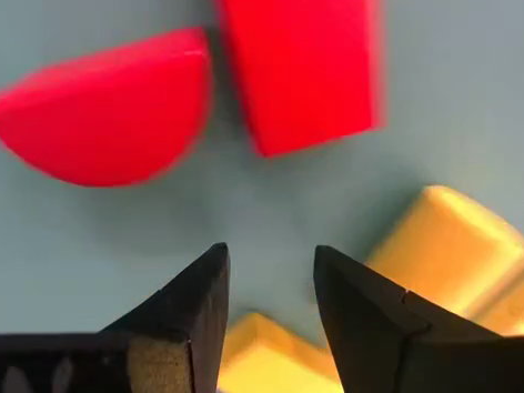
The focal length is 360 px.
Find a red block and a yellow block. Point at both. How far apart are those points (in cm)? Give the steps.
Red block: pixel (302, 36), depth ≈ 7.1 cm
Yellow block: pixel (453, 254), depth ≈ 10.1 cm
Difference across the image ≈ 6.8 cm
Depth difference = 10.1 - 7.1 = 3.0 cm
Distance = sqrt(difference across the image^2 + depth difference^2) = sqrt(6.8^2 + 3.0^2) = 7.4 cm
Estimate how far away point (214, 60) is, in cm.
8.5
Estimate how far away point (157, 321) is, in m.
0.06
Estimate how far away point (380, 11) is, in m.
0.08
